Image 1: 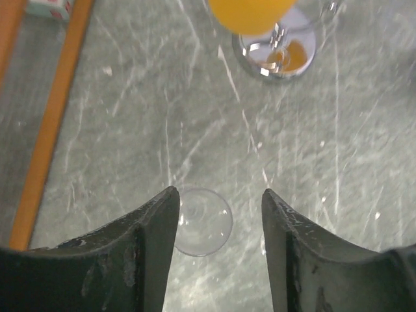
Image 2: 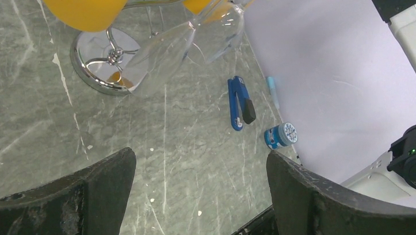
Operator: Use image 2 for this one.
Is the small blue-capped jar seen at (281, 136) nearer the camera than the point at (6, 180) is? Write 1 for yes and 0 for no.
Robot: 0
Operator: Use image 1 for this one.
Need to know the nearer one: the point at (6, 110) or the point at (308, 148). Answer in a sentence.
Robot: In the comparison between the point at (6, 110) and the point at (308, 148), the closer to the camera is the point at (6, 110).
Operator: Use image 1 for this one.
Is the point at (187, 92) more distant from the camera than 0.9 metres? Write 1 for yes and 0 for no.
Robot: 0
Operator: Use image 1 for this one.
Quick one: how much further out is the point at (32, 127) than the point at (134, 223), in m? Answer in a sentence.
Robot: Compared with the point at (134, 223), the point at (32, 127) is farther from the lens by 0.308 metres.
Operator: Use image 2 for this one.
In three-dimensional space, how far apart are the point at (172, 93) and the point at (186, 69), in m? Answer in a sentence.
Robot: The vector from the point at (172, 93) to the point at (186, 69) has a length of 0.091 metres.
